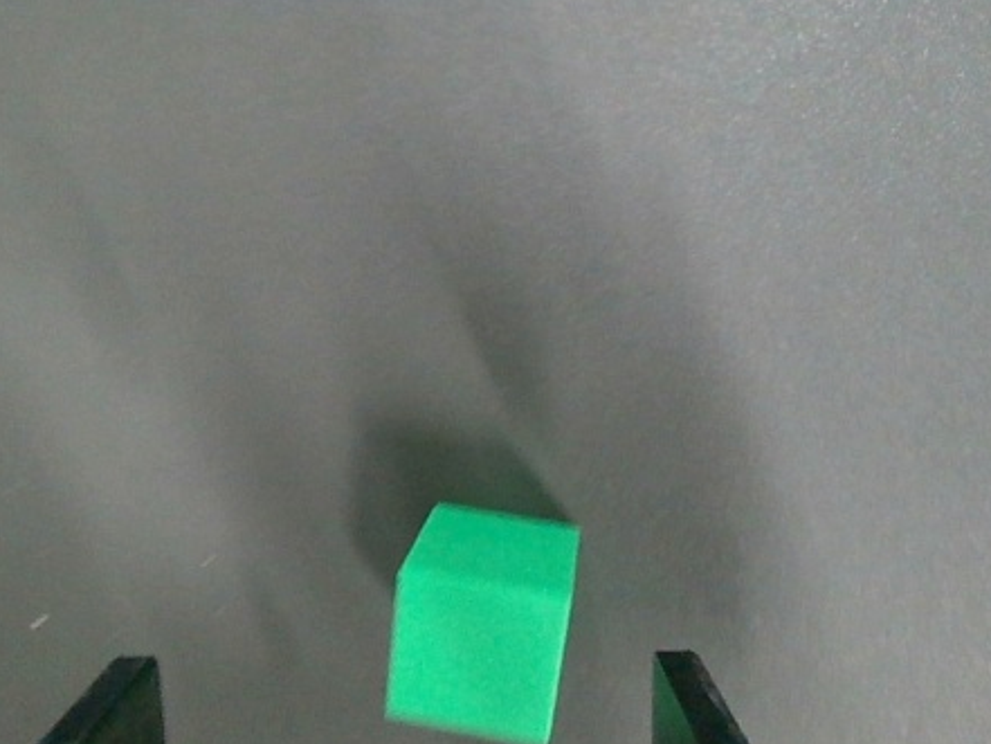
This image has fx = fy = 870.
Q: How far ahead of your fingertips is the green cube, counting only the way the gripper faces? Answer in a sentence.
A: To be level with the green cube, the gripper must still advance 0.013 m.
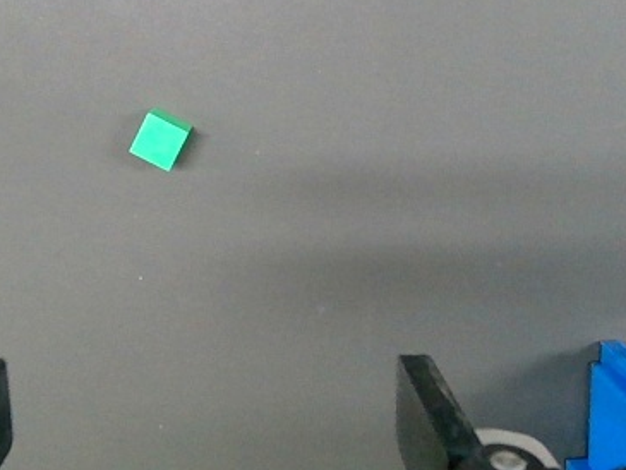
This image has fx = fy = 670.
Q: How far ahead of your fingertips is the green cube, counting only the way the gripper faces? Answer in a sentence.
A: To be level with the green cube, the gripper must still advance 0.384 m.
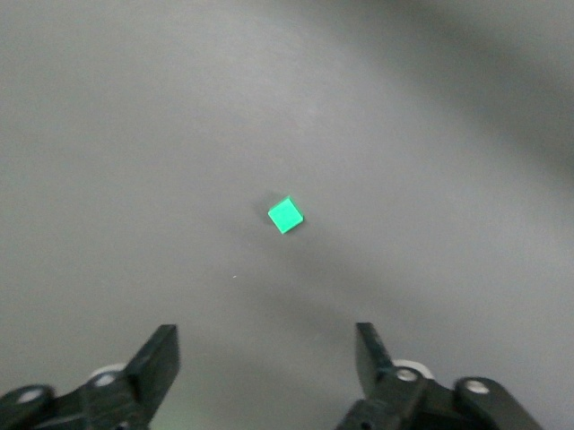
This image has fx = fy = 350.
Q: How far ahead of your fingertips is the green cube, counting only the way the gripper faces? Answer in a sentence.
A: To be level with the green cube, the gripper must still advance 0.337 m.
